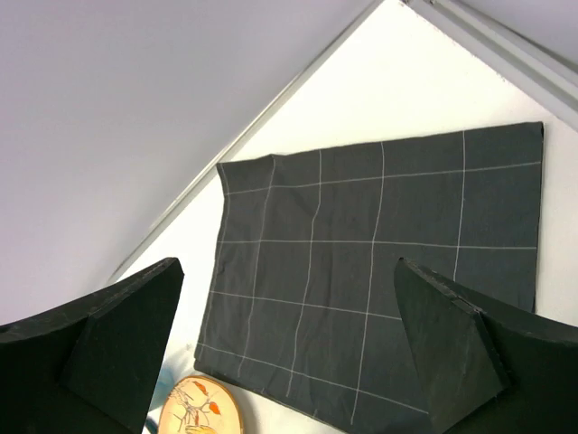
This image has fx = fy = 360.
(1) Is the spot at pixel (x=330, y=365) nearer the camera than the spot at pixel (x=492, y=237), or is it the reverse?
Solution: That would be the spot at pixel (x=492, y=237).
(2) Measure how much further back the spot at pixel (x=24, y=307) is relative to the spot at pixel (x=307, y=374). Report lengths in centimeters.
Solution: It's 37.9 cm deeper.
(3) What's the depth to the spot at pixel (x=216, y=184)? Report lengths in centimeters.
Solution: It's about 68.5 cm away.
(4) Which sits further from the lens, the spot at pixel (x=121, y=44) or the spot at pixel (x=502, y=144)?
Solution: My answer is the spot at pixel (x=121, y=44).
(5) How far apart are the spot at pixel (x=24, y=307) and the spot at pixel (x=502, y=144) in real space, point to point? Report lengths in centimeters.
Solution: It comes to 101.4 cm.
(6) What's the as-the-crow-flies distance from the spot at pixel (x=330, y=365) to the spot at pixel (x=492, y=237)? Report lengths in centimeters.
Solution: Around 24.1 cm.
